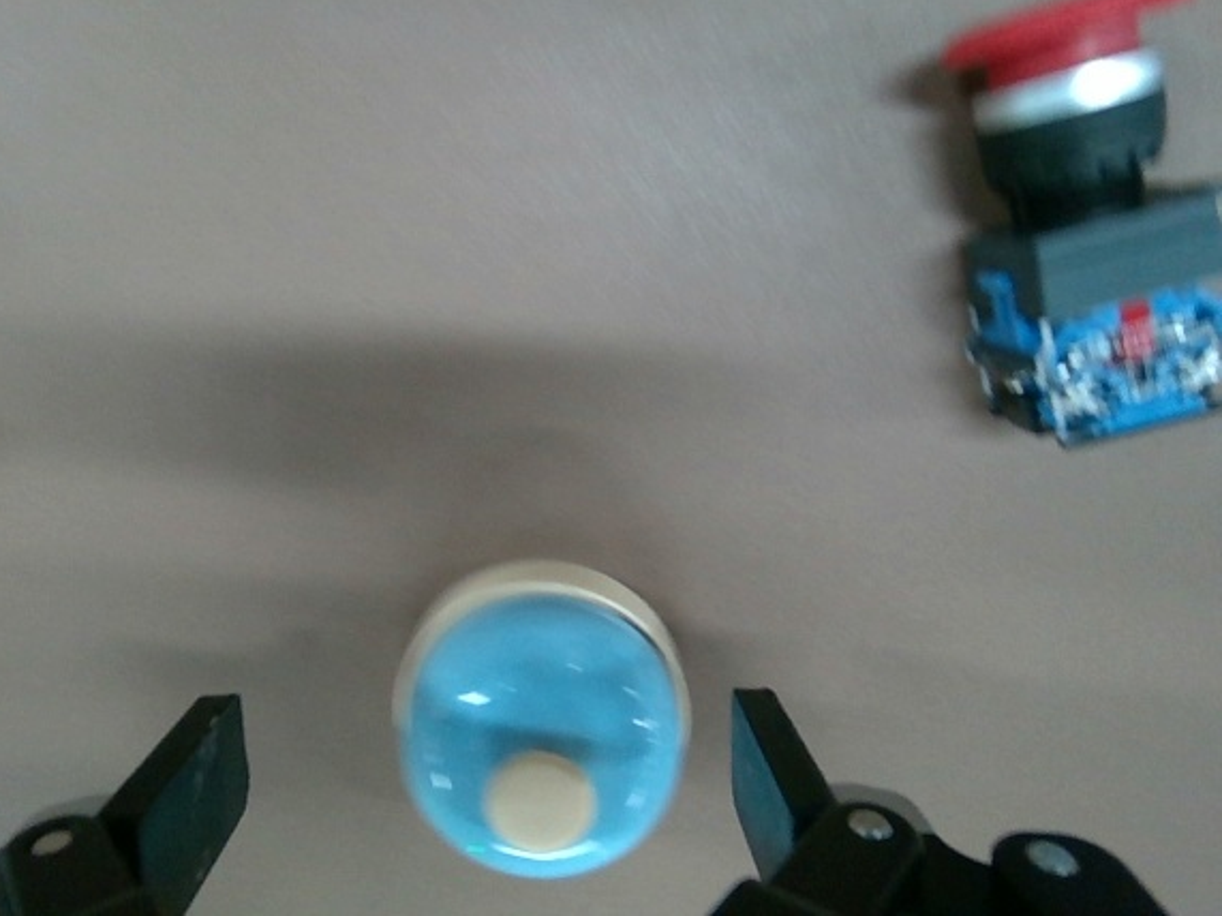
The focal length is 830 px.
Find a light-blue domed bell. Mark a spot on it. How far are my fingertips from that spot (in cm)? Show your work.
Where the fingertips would meet: pixel (487, 707), depth: about 16.4 cm
Light-blue domed bell: pixel (538, 745), depth: about 15.8 cm
Forward = object depth - fingertip depth = 15.8 - 16.4 = -0.6 cm
Right of the fingertips: about 1.0 cm
Down from the fingertips: about 0.5 cm
Distance = sqrt(forward^2 + right^2 + down^2) = sqrt((-0.6)^2 + 1.0^2 + 0.5^2) = 1.3 cm
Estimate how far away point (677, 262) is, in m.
0.175
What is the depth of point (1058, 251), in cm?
14.3
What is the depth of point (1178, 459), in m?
0.177
